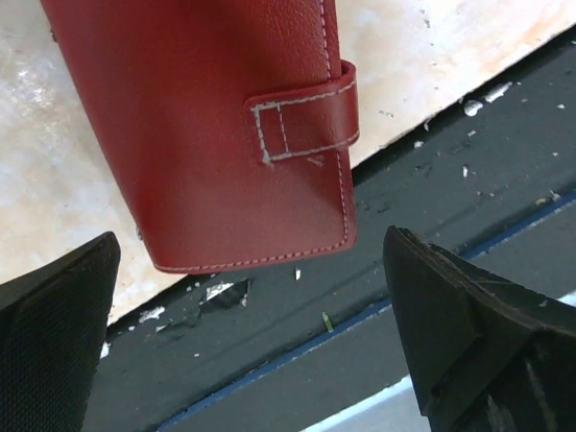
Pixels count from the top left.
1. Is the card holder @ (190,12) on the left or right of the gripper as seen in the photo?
Left, as far as I can tell.
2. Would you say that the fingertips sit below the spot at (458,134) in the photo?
Yes.
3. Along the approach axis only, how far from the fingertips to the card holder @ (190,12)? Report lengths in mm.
Roughly 25 millimetres ahead of the tips.
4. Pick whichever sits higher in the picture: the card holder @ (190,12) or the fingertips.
The card holder @ (190,12) is higher in the picture.
